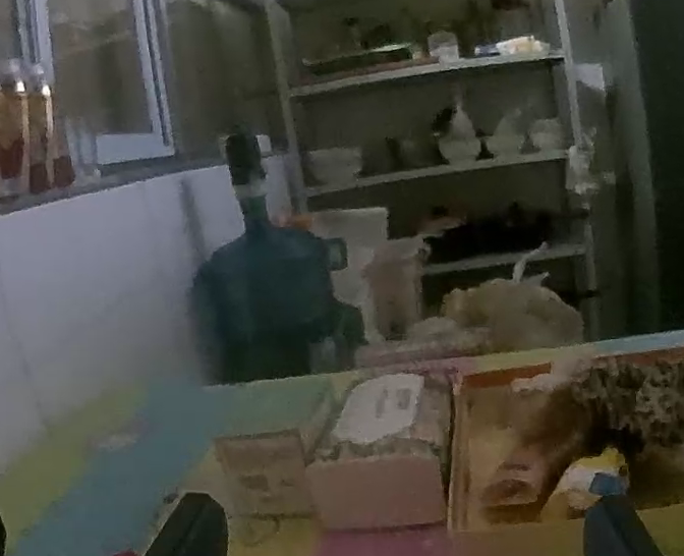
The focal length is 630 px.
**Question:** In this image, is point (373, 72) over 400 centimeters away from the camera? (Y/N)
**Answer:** N

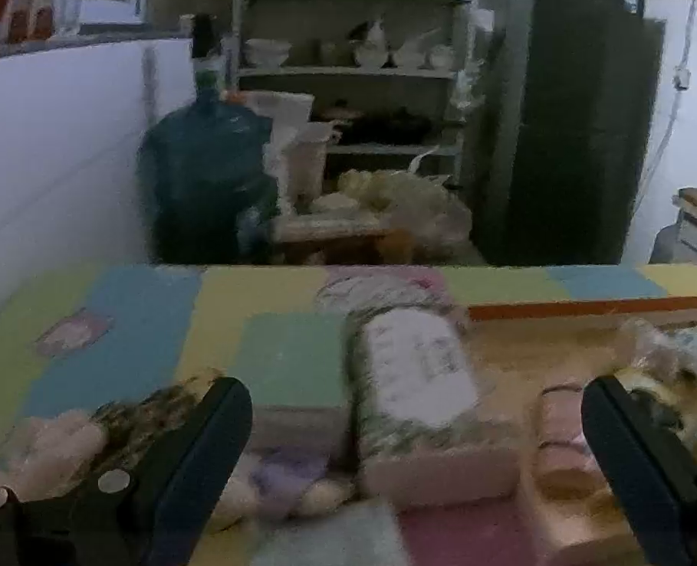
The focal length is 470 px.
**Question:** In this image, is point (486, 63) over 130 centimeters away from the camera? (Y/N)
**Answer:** Y

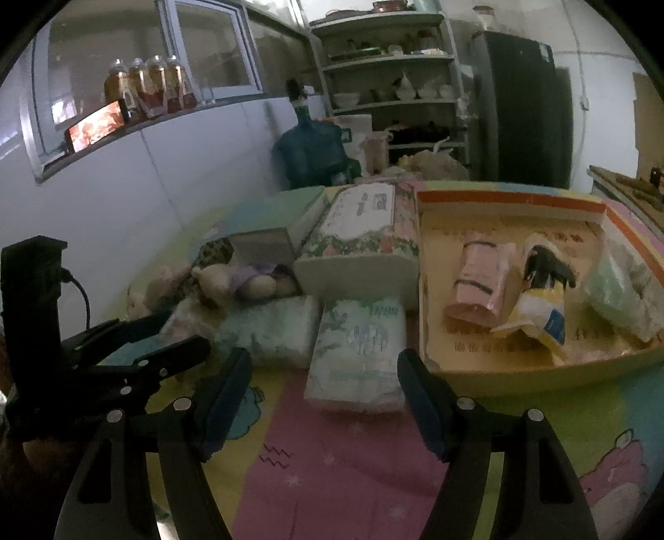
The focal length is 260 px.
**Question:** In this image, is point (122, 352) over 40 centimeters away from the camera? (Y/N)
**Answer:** N

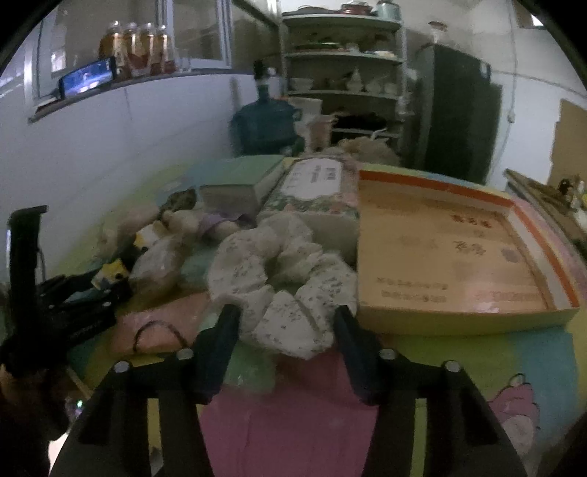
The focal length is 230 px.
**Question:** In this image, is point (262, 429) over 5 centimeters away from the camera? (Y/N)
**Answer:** Y

